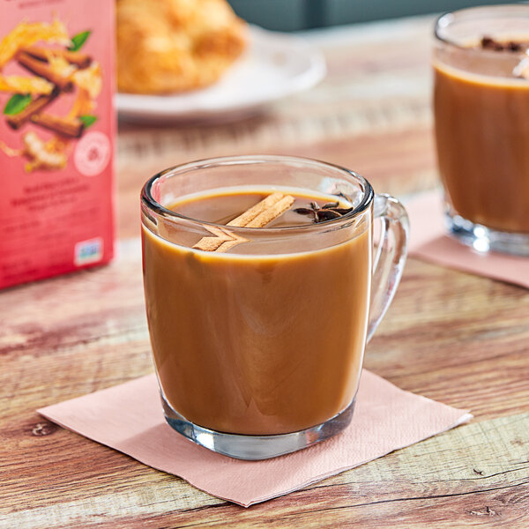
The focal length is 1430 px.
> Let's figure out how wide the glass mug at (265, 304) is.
It measures about 12 cm.
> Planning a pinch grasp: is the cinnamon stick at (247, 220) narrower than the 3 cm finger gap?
yes
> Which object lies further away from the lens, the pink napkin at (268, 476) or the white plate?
That's the white plate.
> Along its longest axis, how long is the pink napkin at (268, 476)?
That's around 17 cm.
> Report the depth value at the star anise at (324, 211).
55 cm, roughly.
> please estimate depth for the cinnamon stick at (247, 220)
It's about 56 cm away.
